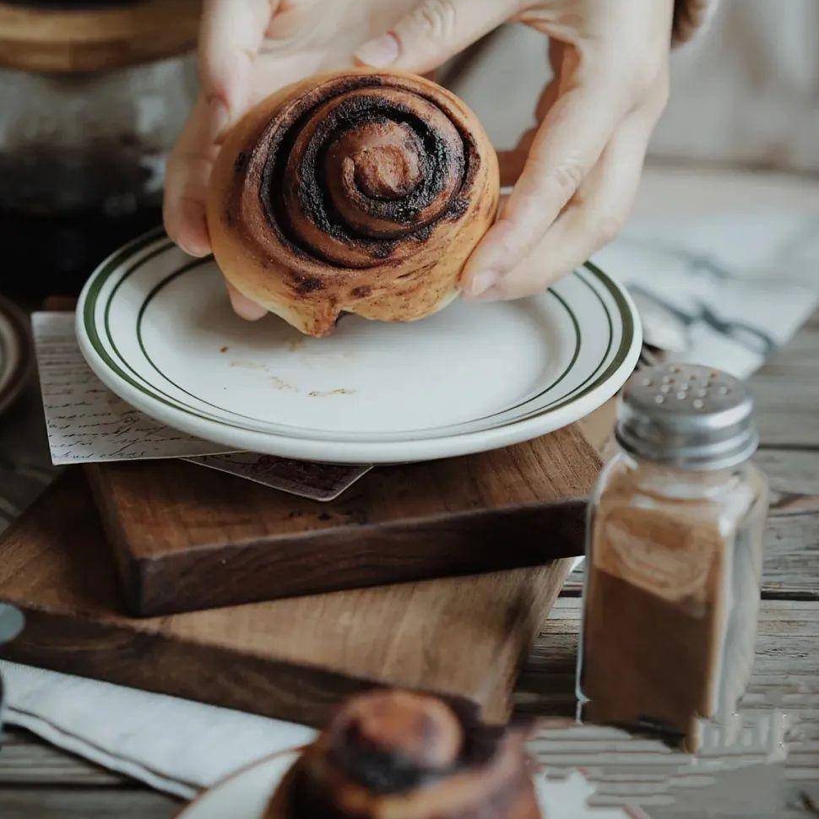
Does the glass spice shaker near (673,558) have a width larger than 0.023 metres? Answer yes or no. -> yes
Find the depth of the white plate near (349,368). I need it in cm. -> It's about 65 centimetres away.
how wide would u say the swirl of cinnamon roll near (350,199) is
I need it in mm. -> Somewhere near 97 millimetres.
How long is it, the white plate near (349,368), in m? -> It's about 0.18 metres long.
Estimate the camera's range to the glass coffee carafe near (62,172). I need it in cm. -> About 84 centimetres from the camera.
